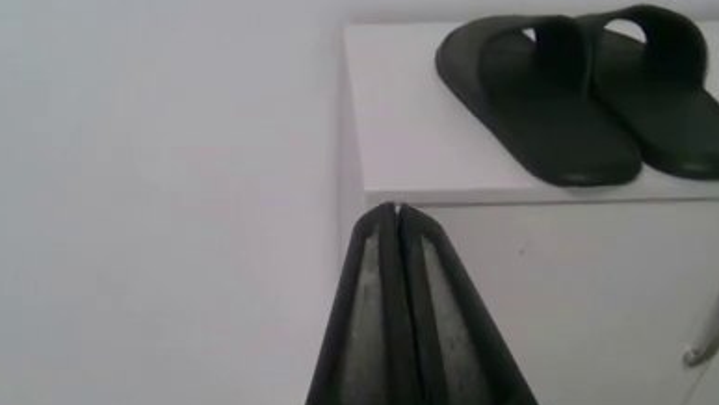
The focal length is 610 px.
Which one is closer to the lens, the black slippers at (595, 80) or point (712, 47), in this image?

the black slippers at (595, 80)

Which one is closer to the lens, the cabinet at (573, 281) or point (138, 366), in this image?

the cabinet at (573, 281)

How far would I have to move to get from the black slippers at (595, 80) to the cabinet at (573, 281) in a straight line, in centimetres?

13.2 cm

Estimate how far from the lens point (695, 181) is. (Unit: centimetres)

33.1 cm

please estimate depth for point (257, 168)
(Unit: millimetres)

600 mm

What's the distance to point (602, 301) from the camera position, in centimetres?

36.9 cm

